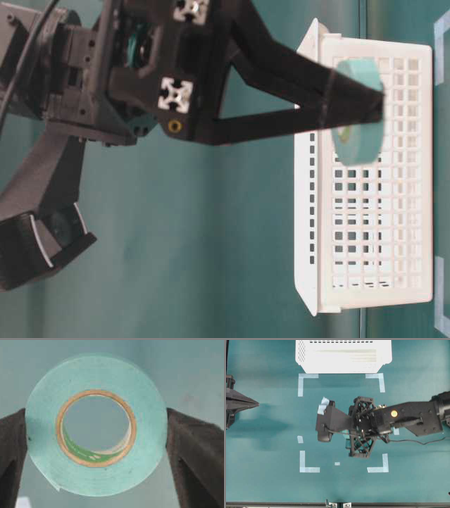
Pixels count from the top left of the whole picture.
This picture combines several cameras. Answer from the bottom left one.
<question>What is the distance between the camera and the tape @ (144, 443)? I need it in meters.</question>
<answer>approx. 0.159 m</answer>
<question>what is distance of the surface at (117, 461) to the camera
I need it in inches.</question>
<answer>approx. 6.4 in</answer>
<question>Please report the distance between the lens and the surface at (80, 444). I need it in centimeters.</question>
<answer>approx. 33.1 cm</answer>
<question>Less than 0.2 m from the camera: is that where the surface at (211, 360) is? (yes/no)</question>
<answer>no</answer>
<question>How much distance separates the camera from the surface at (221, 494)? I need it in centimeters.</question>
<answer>approx. 10.5 cm</answer>
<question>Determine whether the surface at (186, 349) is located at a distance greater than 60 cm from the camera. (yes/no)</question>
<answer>no</answer>
